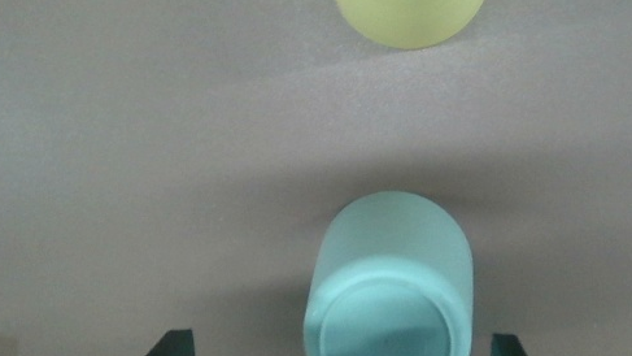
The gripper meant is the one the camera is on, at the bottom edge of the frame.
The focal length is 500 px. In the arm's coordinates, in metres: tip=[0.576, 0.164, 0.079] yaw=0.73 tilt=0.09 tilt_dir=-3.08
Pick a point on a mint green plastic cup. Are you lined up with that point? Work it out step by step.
Mint green plastic cup: at (387, 329)
Spot straight below the gripper: (348, 345)
Gap right in the picture ~ 0.013 m
Gap up in the picture ~ 0.006 m
Picture right, in the arm's axes = (cos(yaw), sin(yaw)) = (cos(0.73), sin(0.73)) = (0.745, 0.667)
Picture up, in the arm's axes = (-sin(yaw), cos(yaw)) = (-0.667, 0.745)
Move = gap right * picture right + gap up * picture up = 0.013 * (0.745, 0.667) + 0.006 * (-0.667, 0.745) = (0.006, 0.013) m
Goal = tip + move = (0.576, 0.164) + (0.006, 0.013) = (0.582, 0.177) m
Length of the move = sqrt(0.006**2 + 0.013**2) = 0.014 m
Lined up (within 0.02 m)? 0.014 < 0.02, so yes
